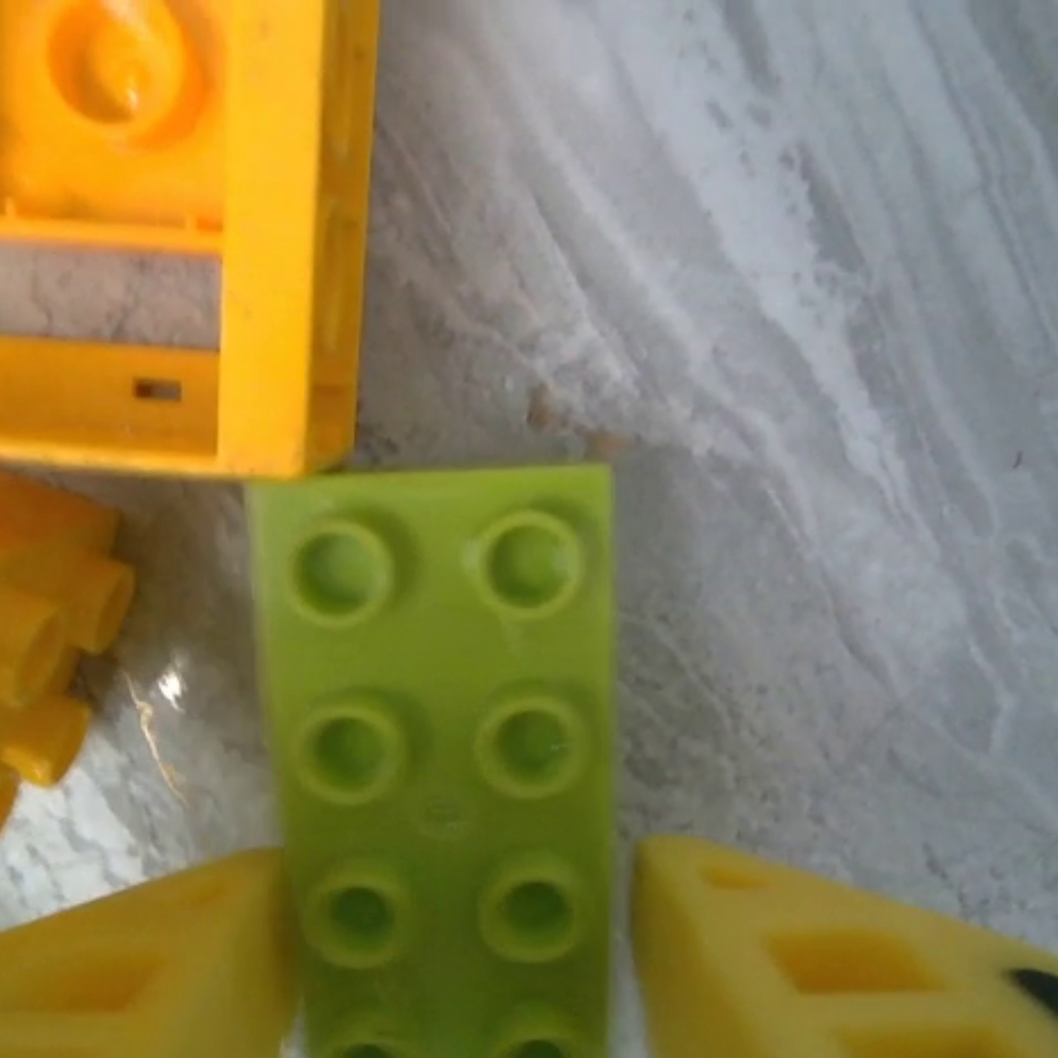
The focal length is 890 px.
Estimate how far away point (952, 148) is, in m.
0.09
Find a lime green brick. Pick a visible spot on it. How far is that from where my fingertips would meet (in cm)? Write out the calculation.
Where the fingertips would meet: pixel (462, 881), depth ≈ 9.3 cm
Lime green brick: pixel (437, 614), depth ≈ 7.8 cm
Ahead = object depth − fingertip depth = 7.8 − 9.3 = -1.5 cm
Right of the fingertips ≈ -0.2 cm
Down from the fingertips ≈ -2.9 cm
Distance = √(ahead² + right² + down²) = √((-1.5)² + (-0.2)² + (-2.9)²) = 3.3 cm
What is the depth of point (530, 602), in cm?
7.7
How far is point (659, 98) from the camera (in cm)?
8.9
